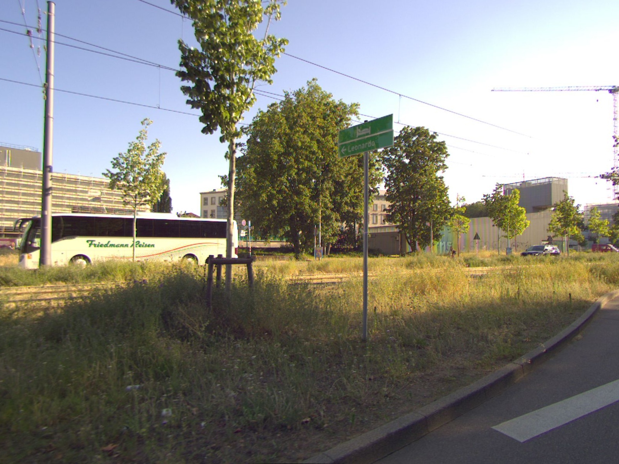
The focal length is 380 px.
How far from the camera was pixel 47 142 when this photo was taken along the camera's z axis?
13.9 metres

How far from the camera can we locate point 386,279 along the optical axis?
871 cm

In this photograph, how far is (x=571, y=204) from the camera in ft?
112

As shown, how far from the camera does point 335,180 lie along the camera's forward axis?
4175cm

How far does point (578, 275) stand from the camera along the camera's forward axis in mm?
12664

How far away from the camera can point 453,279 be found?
31.9 feet

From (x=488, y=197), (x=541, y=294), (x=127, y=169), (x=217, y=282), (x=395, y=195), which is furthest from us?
(x=395, y=195)

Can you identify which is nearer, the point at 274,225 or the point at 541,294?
the point at 541,294

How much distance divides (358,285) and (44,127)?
12850 millimetres

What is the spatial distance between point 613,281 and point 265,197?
80.4 ft

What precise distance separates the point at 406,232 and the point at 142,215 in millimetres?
39902

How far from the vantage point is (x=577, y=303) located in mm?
8947

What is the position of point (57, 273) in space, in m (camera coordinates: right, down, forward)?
(-8.33, 1.31, 12.32)

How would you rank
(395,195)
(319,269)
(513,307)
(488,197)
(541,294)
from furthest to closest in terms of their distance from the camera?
(395,195)
(488,197)
(319,269)
(541,294)
(513,307)

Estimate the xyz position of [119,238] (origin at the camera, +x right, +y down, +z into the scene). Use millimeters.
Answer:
(-11098, 371, 21927)

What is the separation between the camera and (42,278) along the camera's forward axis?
38.5ft

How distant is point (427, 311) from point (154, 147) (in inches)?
536

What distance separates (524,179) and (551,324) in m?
76.8

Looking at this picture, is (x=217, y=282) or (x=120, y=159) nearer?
(x=217, y=282)

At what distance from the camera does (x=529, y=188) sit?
7216cm

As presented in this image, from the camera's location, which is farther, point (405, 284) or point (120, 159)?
point (120, 159)

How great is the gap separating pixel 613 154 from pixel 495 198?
13.0 meters

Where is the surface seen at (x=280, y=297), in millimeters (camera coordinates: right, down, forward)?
(-390, 842, 5041)
